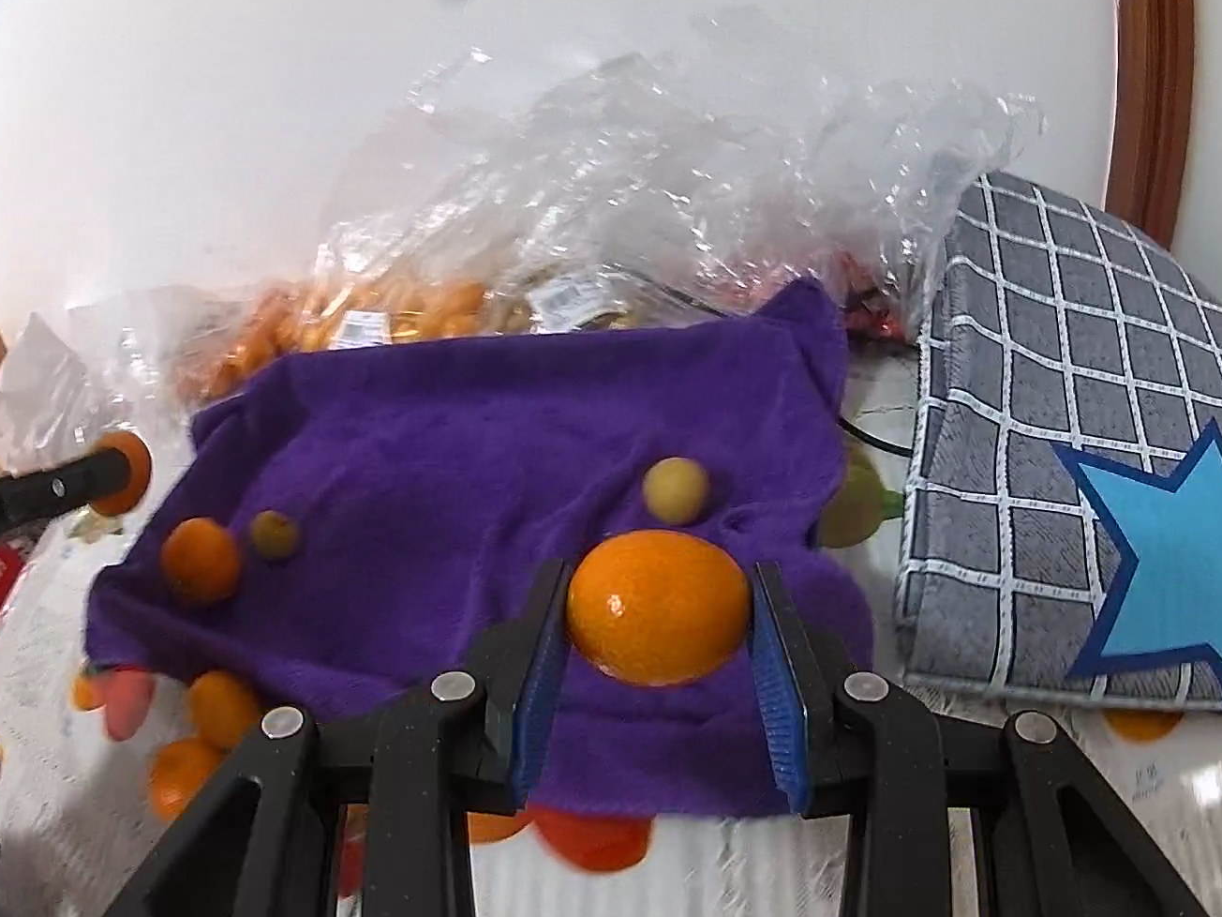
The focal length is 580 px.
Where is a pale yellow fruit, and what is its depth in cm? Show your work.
Pixel: (677, 489)
Opposite edges: (642, 491), (708, 491)
Apparent size = 708 − 642 = 66 px
True size ≈ 2.7 cm
Depth = focal length × true size ÷ apparent size = 580 × 2.7 ÷ 66 = 23.7 cm
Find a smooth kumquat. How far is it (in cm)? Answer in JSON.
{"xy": [660, 609], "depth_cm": 10.1}
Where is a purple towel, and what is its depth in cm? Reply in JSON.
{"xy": [461, 431], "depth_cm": 30.8}
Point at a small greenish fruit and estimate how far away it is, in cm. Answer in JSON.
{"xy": [275, 534], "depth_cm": 23.5}
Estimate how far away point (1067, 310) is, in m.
0.254
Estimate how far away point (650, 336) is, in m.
0.304
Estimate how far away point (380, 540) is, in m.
0.249
